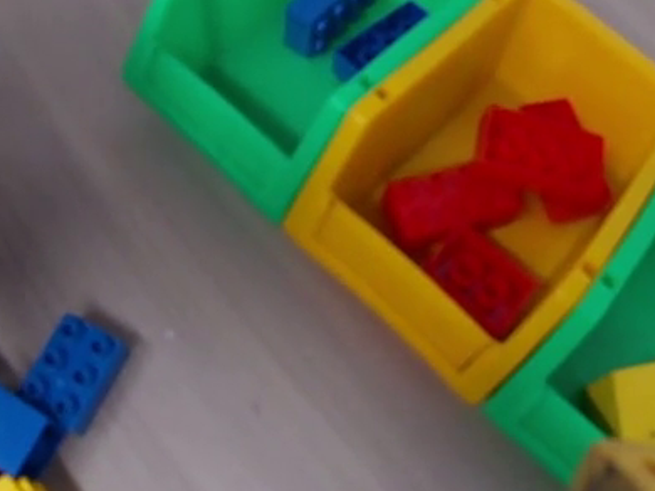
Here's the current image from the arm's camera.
If you had to point to where the red studded plastic brick @ column 427, row 207 is, would you point left or right of centre?
(A) right
(B) left
-> A
Suppose the red studded plastic brick @ column 427, row 207 and a cup placed at the exact middle of the image trade positions. Which way does the red studded plastic brick @ column 427, row 207 travel, right or left?
(A) right
(B) left
-> B
Along a one-metre shelf, which could you line up fewer of, end to end: the red studded plastic brick @ column 427, row 207 or the yellow rectangular open-top plastic bin @ column 529, row 47?
(A) the red studded plastic brick
(B) the yellow rectangular open-top plastic bin
-> B
